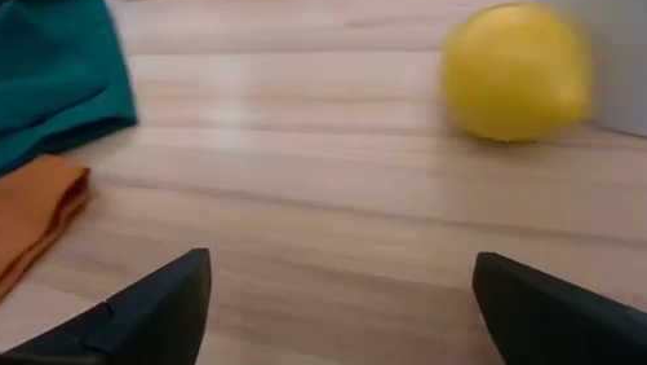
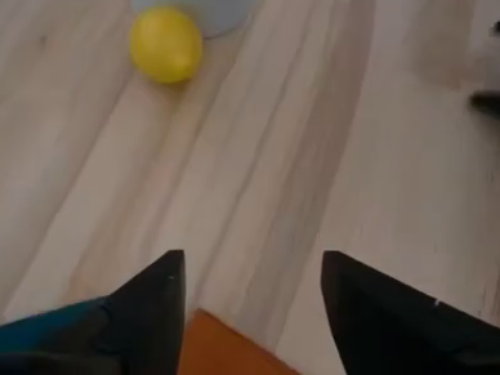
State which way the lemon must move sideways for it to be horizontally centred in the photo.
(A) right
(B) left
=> (A) right
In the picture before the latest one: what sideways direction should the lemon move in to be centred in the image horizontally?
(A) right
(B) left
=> (B) left
